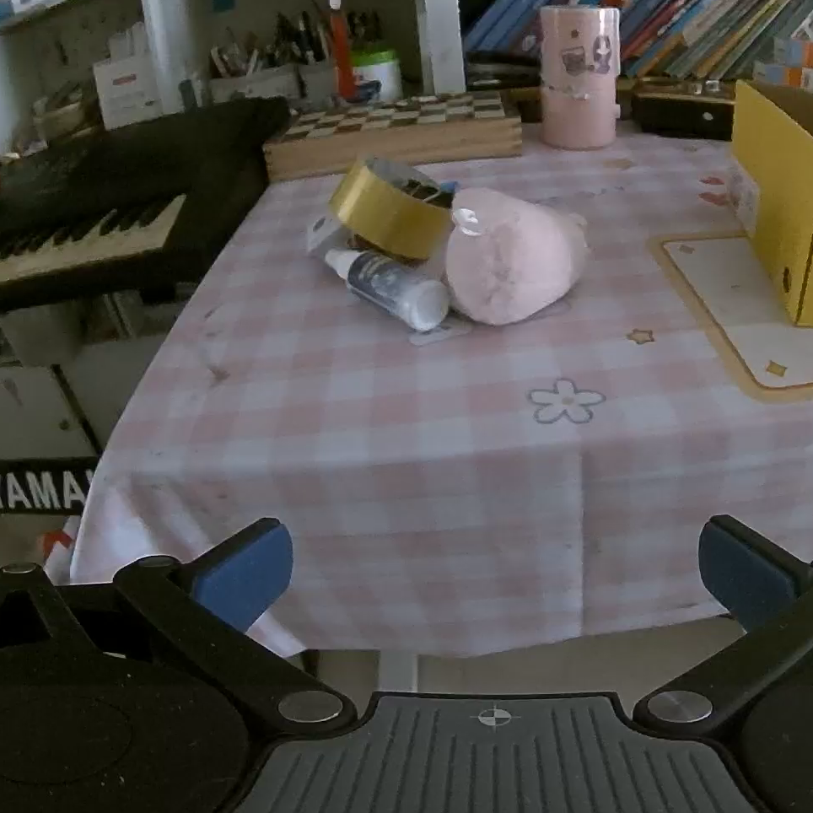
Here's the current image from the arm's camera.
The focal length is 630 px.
Width of the pink plush toy please.
Answer: approx. 8.0cm
What depth would a depth sensor at the camera report for the pink cylinder seen at (581,41)?
Answer: approx. 59.8cm
How far off is the chessboard box from whoever took this picture?
Answer: approx. 63.2cm
